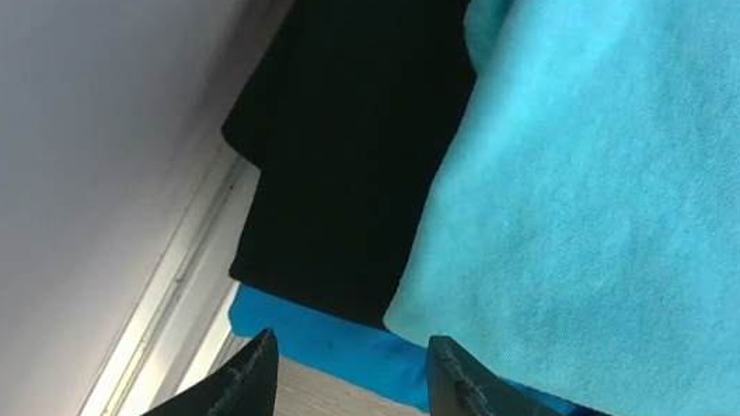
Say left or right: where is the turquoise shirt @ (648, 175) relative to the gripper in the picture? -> Right.
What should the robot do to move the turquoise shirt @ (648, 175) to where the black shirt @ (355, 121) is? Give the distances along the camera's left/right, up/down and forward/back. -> Left 0.072 m, then up 0.023 m, then forward 0.037 m.
